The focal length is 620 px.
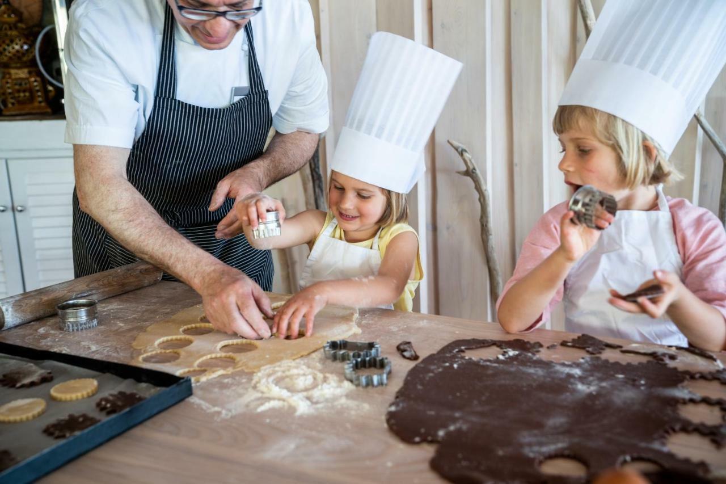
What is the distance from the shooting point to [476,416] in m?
0.95

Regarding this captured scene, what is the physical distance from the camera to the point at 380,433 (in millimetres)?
937

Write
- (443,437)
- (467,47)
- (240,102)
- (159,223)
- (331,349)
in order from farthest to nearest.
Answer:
(467,47) → (240,102) → (159,223) → (331,349) → (443,437)

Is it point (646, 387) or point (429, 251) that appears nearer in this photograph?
point (646, 387)

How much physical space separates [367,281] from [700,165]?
1.39 m

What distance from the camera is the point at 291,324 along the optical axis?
1.40 metres

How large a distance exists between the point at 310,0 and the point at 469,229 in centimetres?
126

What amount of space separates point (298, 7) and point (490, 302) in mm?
1417

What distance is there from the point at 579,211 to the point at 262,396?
27.0 inches

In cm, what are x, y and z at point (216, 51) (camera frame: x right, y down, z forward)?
(-43, -55, 179)

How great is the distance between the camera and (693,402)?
38.6 inches

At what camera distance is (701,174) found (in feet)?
7.37

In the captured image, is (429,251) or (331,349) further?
(429,251)

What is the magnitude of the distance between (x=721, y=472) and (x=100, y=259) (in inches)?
73.4

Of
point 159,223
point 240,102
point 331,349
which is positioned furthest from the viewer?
point 240,102

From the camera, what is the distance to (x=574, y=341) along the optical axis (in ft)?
4.11

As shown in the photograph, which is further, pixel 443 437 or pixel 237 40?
pixel 237 40

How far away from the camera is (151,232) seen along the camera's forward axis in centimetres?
155

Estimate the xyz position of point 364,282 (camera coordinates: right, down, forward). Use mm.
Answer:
(4, 109, 1661)

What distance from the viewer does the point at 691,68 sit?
1.44 metres

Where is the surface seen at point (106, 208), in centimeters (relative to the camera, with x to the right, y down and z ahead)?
(-66, -9, 157)

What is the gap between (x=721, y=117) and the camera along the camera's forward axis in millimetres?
2154

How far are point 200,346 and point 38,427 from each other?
415mm
